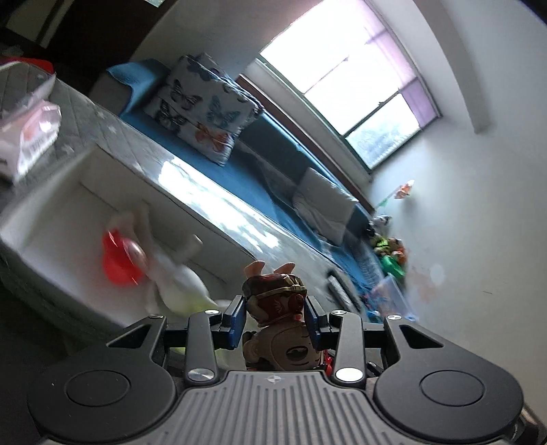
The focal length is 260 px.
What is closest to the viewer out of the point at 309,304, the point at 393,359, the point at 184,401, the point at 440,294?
the point at 184,401

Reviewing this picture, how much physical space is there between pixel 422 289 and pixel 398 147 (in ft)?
5.941

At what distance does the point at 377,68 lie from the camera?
7.028 feet

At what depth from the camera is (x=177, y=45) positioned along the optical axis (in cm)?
107.4

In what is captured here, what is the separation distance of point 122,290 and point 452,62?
266.6cm

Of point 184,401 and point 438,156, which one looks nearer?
point 184,401

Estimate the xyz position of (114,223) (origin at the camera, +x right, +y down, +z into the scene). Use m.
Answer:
(-0.171, -0.019, 0.231)

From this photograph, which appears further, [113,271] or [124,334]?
[113,271]

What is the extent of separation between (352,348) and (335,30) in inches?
111.08

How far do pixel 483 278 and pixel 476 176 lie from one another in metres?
1.013

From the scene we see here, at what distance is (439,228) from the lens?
2007 mm

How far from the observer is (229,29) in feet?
3.618

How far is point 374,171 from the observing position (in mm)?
2867

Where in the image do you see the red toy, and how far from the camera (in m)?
(119, 260), 0.201 m

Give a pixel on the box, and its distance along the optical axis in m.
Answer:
(112, 160), 0.241 m

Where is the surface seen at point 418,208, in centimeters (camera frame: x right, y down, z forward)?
(142.3, -32.1, 225.1)

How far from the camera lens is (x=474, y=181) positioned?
1.834m

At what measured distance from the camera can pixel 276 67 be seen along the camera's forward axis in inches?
78.39

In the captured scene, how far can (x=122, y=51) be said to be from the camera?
2.422ft
